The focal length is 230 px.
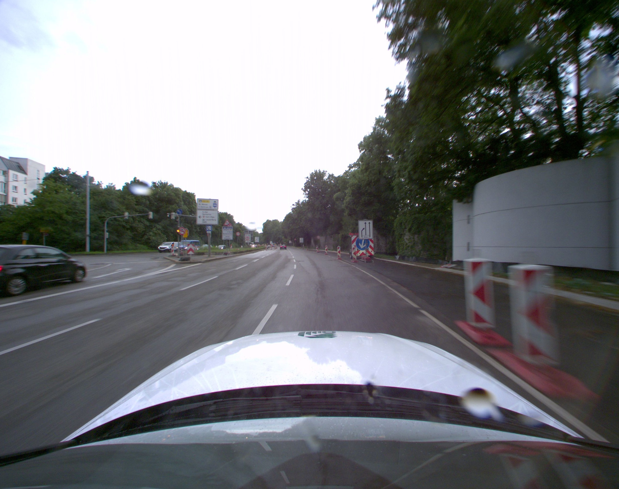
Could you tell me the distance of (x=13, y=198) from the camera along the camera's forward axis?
53.6 m

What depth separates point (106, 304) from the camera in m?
5.68

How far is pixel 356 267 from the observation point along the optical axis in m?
14.3

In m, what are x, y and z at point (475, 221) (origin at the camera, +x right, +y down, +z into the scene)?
(7.94, -1.06, 11.34)

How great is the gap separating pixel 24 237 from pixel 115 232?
10363mm

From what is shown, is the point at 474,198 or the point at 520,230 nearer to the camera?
the point at 520,230

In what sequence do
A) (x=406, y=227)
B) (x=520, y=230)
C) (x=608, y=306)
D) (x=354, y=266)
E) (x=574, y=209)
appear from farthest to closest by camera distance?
(x=406, y=227)
(x=354, y=266)
(x=520, y=230)
(x=574, y=209)
(x=608, y=306)

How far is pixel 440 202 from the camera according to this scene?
2340cm

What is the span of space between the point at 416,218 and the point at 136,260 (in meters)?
26.4

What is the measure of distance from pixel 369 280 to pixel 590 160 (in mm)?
8453

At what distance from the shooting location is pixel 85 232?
34.6 meters

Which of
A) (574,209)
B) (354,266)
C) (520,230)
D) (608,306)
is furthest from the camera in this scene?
(354,266)

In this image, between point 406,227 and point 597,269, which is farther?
point 406,227

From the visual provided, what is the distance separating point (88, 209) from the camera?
113 feet

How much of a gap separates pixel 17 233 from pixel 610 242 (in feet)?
187

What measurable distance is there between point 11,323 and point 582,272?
584 inches

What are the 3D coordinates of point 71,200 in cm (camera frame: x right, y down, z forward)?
(-3768, -652, 3600)

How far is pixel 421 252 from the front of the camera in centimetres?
2039

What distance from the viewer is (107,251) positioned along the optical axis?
125 ft

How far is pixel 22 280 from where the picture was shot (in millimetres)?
6787

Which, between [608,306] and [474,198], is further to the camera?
[474,198]

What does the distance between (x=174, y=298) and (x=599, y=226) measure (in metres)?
13.7

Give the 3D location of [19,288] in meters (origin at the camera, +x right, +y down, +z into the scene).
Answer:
(-8.66, 1.30, 6.81)
